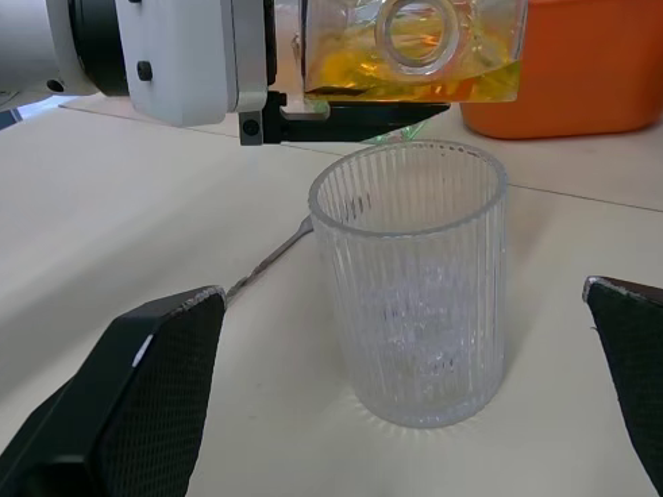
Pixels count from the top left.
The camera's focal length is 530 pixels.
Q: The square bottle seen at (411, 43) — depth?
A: 176 millimeters
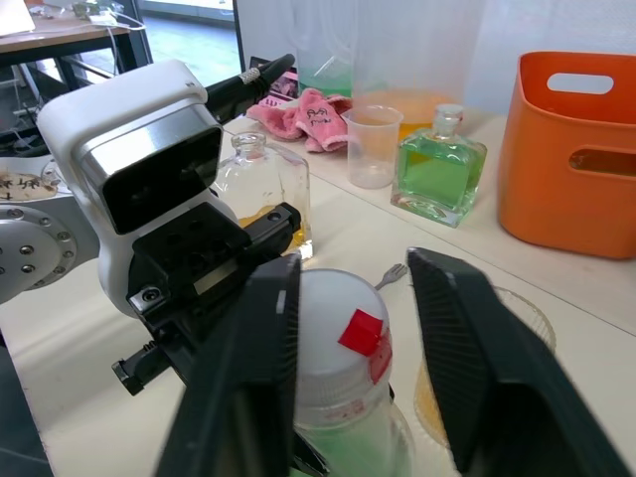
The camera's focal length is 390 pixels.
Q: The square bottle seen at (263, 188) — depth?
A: 335 millimeters
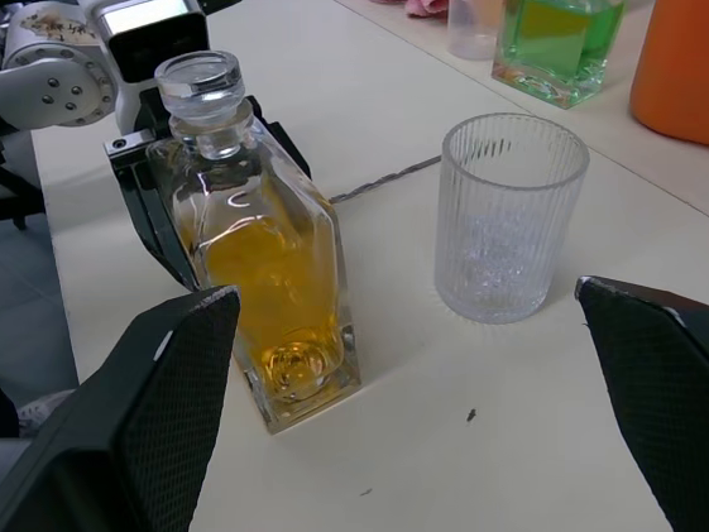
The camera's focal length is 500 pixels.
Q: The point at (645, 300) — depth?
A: 80 millimeters
